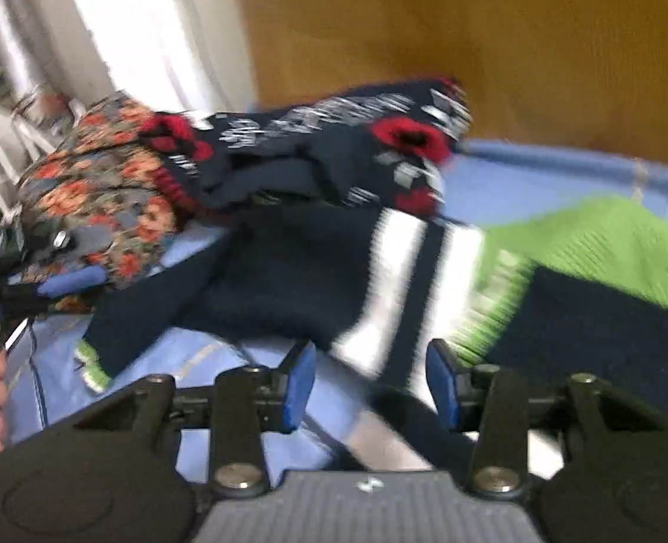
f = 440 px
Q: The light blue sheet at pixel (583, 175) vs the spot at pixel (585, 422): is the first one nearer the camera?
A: no
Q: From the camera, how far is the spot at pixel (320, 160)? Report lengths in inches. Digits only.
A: 14.5
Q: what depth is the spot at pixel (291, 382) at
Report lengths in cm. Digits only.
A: 10.5
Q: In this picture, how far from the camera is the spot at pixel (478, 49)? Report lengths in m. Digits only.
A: 0.349
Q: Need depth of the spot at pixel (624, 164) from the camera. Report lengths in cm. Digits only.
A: 30.4
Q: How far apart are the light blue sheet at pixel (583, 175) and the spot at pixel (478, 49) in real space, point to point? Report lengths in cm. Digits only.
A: 15.1
